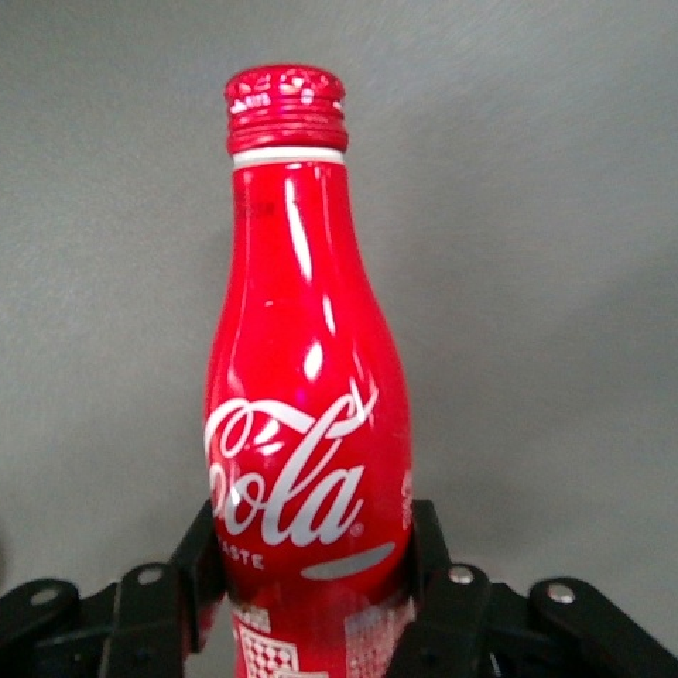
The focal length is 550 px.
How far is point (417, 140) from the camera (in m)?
0.205
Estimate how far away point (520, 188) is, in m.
0.209
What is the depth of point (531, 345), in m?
0.220
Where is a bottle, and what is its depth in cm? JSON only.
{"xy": [307, 408], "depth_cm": 11.0}
